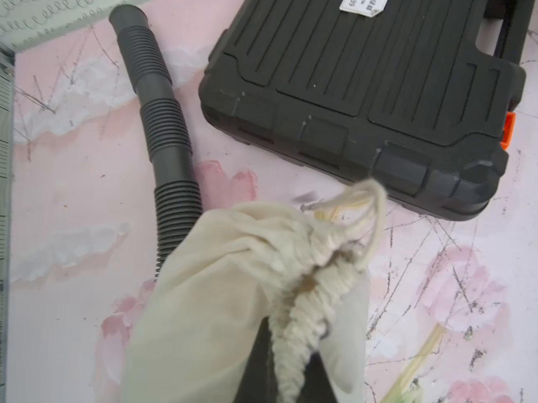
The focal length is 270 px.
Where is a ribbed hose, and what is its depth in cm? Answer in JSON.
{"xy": [176, 194], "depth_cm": 27.0}
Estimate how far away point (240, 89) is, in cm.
25.2
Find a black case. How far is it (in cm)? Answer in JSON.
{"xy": [379, 97], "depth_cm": 23.1}
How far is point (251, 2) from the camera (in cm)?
28.5
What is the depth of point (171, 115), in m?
0.304
